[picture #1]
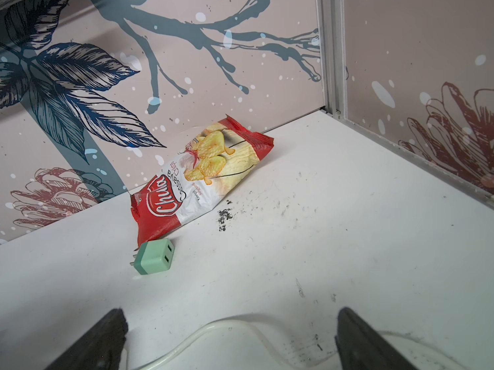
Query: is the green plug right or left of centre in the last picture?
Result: left
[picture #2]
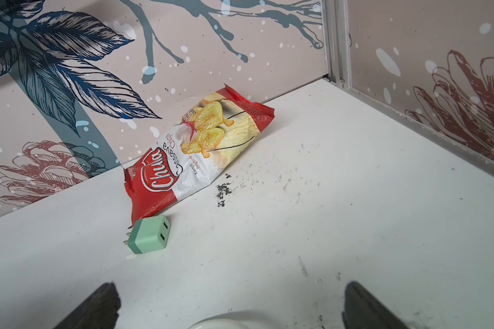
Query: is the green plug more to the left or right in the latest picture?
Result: left
